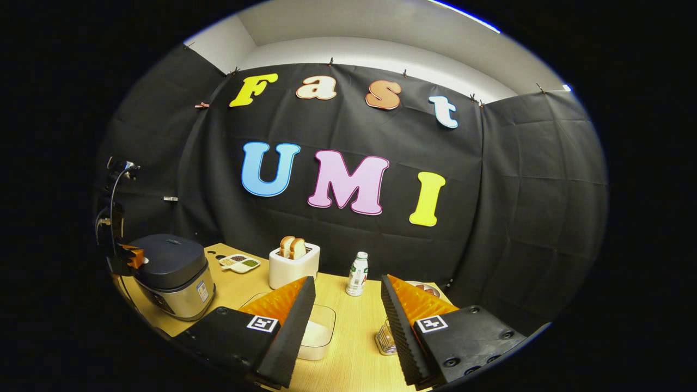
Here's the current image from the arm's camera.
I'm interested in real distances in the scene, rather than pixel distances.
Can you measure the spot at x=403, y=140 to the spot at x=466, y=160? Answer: 44.0 centimeters.
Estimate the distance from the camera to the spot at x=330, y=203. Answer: 82.6 centimeters.
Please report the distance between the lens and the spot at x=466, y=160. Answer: 88.2 centimeters.
